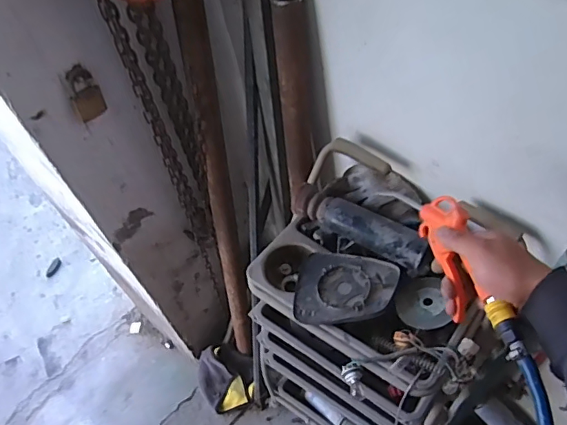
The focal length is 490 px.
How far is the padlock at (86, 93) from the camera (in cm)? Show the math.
Edge pixels: (73, 65), (95, 119)
Physical span ~ 8.9 cm
Apparent span = sqrt((95 - 73)**2 + (119 - 65)**2) = 58 px
Depth = focal length * physical span / apparent span = 490 * 8.9 / 58 = 75.2 cm
